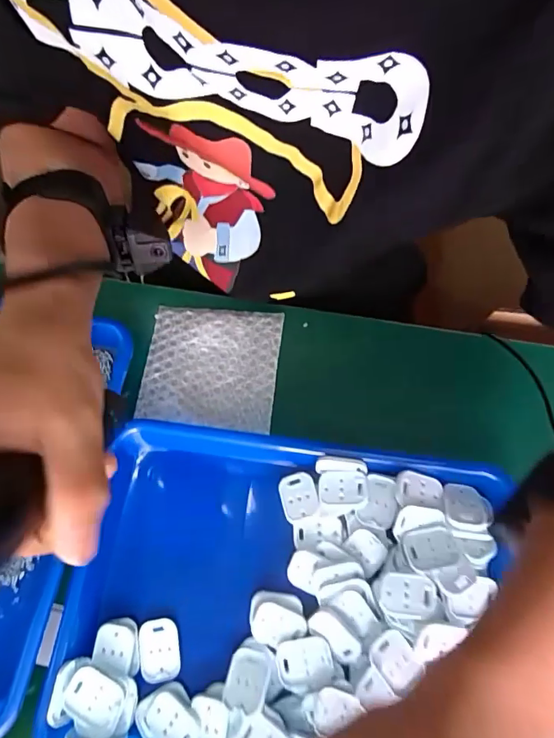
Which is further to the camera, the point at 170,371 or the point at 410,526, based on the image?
the point at 170,371

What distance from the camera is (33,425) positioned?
0.184 m

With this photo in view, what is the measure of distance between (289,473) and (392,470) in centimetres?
8.4

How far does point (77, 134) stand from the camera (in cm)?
34.2

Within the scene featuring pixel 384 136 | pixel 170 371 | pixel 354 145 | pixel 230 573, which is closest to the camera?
pixel 384 136

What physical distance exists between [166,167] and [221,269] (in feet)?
0.316

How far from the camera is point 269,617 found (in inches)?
13.09

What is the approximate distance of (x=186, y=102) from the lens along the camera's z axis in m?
0.281

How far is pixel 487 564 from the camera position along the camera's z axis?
1.090 feet

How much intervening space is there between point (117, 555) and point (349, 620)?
190mm

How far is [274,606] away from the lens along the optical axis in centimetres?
33.4

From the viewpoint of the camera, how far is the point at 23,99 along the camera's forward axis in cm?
30.9

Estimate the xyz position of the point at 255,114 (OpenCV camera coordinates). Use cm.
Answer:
(-1.3, -15.6, 28.2)

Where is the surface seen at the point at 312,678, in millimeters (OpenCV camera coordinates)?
(26, 223, 315)

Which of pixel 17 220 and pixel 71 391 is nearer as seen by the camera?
pixel 71 391

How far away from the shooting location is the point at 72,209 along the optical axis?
29.2 centimetres

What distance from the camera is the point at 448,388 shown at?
39.9 centimetres

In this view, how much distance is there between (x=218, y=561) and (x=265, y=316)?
0.727ft

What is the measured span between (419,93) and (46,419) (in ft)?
0.759

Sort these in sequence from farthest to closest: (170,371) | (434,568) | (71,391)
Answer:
1. (170,371)
2. (434,568)
3. (71,391)

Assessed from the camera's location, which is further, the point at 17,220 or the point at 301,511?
the point at 301,511

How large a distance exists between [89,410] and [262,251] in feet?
0.778

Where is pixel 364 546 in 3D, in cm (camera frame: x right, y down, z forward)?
(6.8, 13.8, 34.2)
